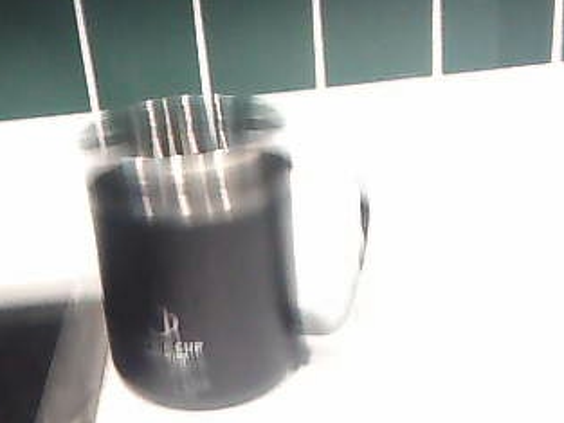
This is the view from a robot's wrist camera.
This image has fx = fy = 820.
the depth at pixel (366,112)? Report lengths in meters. 0.558m
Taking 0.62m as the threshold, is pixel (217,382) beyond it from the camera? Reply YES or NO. NO
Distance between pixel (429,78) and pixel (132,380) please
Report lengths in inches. 12.7in
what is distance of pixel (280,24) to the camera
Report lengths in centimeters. 54.1cm
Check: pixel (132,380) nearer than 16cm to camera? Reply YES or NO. NO
